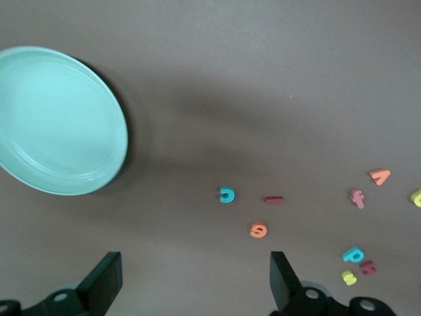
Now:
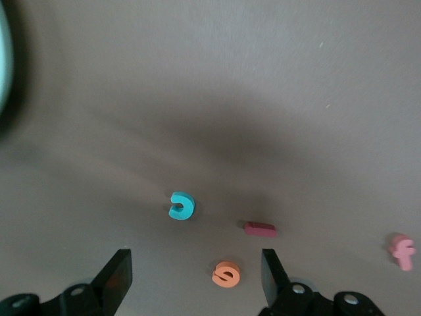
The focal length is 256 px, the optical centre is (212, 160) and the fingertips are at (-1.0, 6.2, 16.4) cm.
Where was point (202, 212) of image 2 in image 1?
[239, 196]
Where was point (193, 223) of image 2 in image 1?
[235, 203]
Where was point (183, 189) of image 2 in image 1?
[226, 185]
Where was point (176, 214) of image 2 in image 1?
[224, 200]
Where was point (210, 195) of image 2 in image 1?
[242, 185]
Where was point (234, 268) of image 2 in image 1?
[263, 225]
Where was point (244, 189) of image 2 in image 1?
[261, 178]
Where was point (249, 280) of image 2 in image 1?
[272, 231]
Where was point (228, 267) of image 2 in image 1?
[259, 225]
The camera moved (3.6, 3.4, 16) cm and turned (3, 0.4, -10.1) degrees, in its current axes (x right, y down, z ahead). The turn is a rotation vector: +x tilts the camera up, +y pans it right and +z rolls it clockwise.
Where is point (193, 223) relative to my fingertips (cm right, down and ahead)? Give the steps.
Same point in image 1: (235, 203)
Lens distortion: small
Corrected for the turn = (235, 203) rotated by (-3, -0.4, 10.1) degrees = (224, 220)
Shift in x = 224 - 193 = 31 px
Pixels from centre = 224 - 212 = 12 px
Depth = (focal length * move right - pixels from centre * move ahead) / shift = (256 * 3.6 - 12 * 16) / 31 = (921.6 - 192) / 31 = 729.6 / 31 = 23.5 cm
Right of the camera = (x - centre x) * depth / focal length = (193 - 212) * 23.5 / 256 = -1.7 cm
Down from the camera = (y - centre y) * depth / focal length = (223 - 160) * 23.5 / 256 = 5.8 cm
Offset = (right, down, depth) - fingertips = (-1.7, 5.8, 23.5) - (-1.0, 6.2, 16.4) = (-0.7, -0.4, 7.1) cm
Between the fingers? no
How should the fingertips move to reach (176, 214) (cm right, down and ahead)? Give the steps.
Same point in image 1: (224, 200)
Lens distortion: small
Corrected for the turn = (224, 200) rotated by (-3, -0.4, 10.1) degrees = (214, 215)
Shift in x = 214 - 176 = 38 px
Pixels from centre = 214 - 212 = 2 px
Depth = (focal length * move right - pixels from centre * move ahead) / shift = (256 * 3.6 - 2 * 16) / 38 = (921.6 - 32) / 38 = 889.6 / 38 = 23.4 cm
Right of the camera = (x - centre x) * depth / focal length = (176 - 212) * 23.4 / 256 = -3.3 cm
Down from the camera = (y - centre y) * depth / focal length = (214 - 160) * 23.4 / 256 = 4.9 cm
Offset = (right, down, depth) - fingertips = (-3.3, 4.9, 23.4) - (-1.0, 6.2, 16.4) = (-2.3, -1.3, 7.0) cm
Between the fingers? no
